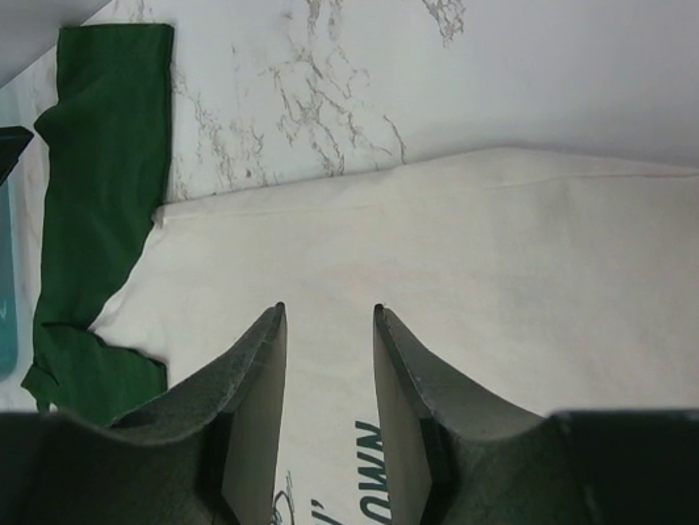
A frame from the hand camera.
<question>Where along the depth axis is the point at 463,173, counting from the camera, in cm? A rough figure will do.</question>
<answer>The point at 463,173 sits 24 centimeters from the camera.</answer>
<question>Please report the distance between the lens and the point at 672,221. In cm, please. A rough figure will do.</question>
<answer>The distance between the lens and the point at 672,221 is 19 centimeters.</answer>
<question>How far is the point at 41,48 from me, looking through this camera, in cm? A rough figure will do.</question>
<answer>The point at 41,48 appears at a camera distance of 49 centimeters.</answer>
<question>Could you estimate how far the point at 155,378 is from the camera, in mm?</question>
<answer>The z-distance from the camera to the point at 155,378 is 403 millimeters.</answer>
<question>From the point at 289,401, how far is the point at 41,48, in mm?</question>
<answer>The straight-line distance between the point at 289,401 and the point at 41,48 is 437 millimeters.</answer>
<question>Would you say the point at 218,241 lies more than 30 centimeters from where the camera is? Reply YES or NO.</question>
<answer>YES</answer>
